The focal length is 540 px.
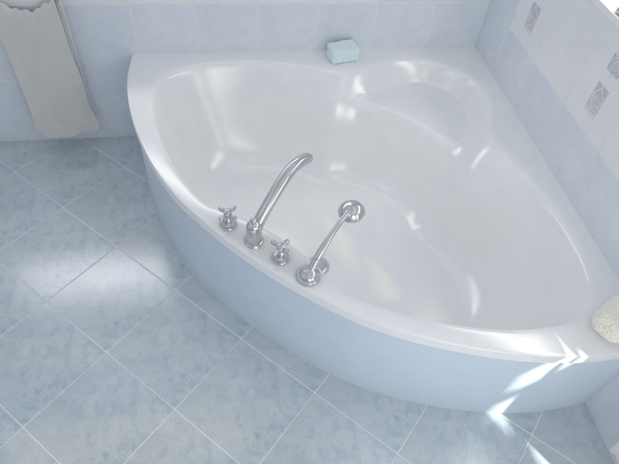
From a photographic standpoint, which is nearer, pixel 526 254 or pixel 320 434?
pixel 320 434

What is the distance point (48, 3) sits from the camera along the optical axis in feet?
6.66

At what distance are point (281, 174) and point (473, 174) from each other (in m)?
0.87

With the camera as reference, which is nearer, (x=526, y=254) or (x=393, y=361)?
(x=393, y=361)

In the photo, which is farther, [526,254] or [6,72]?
[6,72]

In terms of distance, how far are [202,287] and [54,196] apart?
82 cm

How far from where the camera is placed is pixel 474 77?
7.71 feet

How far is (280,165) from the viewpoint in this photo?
2.49 m

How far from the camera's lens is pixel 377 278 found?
2145 millimetres

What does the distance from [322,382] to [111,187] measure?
1278mm

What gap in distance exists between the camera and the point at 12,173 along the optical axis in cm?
239

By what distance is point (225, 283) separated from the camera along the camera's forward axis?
191 centimetres

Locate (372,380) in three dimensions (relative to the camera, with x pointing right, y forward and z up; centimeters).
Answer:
(21, 181, -50)

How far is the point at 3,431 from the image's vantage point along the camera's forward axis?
1.69 m

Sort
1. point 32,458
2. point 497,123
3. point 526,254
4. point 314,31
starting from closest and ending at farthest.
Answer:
1. point 32,458
2. point 526,254
3. point 497,123
4. point 314,31

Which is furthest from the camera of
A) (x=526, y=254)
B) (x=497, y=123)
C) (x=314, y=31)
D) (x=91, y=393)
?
(x=314, y=31)

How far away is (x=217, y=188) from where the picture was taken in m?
2.39

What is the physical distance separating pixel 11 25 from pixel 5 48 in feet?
0.37

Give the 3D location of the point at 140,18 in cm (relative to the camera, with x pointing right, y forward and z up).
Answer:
(-68, 216, 86)

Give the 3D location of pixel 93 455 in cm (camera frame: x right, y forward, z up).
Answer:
(-67, 167, -69)

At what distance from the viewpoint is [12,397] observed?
1760 mm

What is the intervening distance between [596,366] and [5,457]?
1816 mm

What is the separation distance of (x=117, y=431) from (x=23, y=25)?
5.05 ft
